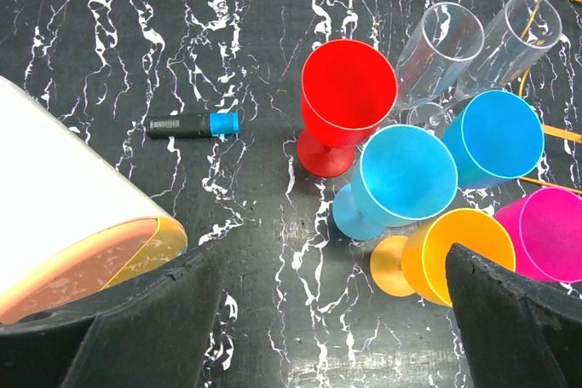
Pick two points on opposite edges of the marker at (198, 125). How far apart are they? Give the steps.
True size ~ 10.8 cm
Opposite edges: (144, 128), (238, 124)
Apparent size = sqrt((238 - 144)**2 + (128 - 124)**2) = 94 px
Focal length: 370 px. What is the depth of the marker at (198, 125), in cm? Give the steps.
Depth = focal length * true size / apparent size = 370 * 10.8 / 94 = 42.5 cm
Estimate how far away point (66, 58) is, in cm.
43.5
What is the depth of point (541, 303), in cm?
8.4
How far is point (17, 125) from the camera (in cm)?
22.4
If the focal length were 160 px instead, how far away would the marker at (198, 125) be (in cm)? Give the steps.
Depth = focal length * true size / apparent size = 160 * 10.8 / 94 = 18.4 cm
